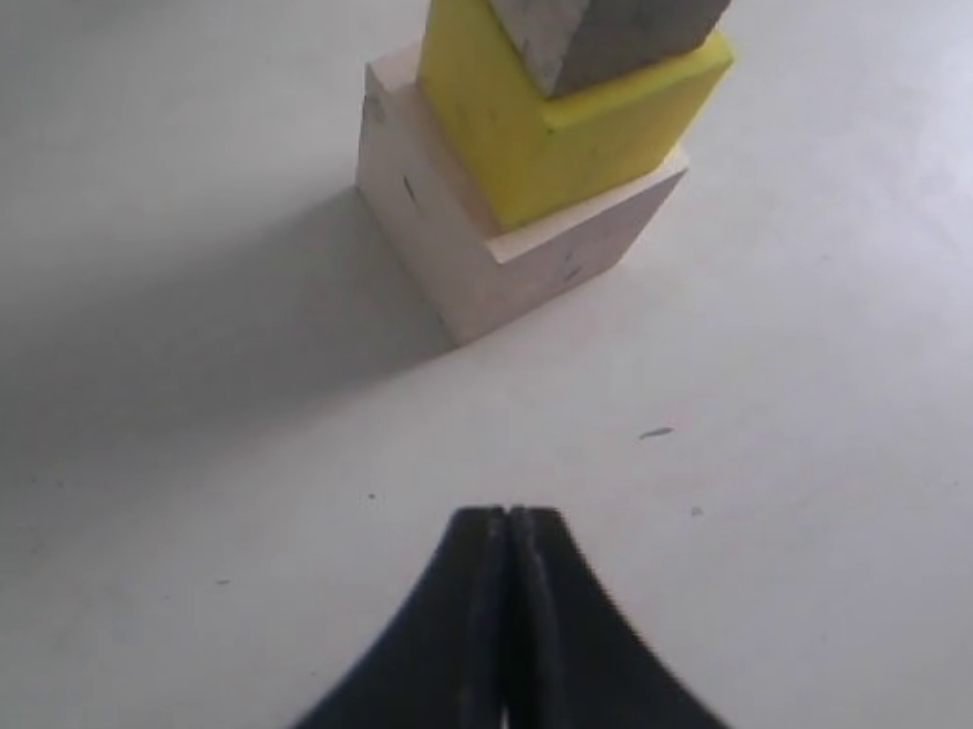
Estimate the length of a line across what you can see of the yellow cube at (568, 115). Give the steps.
Actual size ≈ 8.0 cm
Edge pixels: (420, 67), (670, 149)
Apparent size = √((670 - 420)² + (149 - 67)²) = 263 px
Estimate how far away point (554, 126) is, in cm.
23.6
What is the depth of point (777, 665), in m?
0.33
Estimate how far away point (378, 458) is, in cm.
33.6
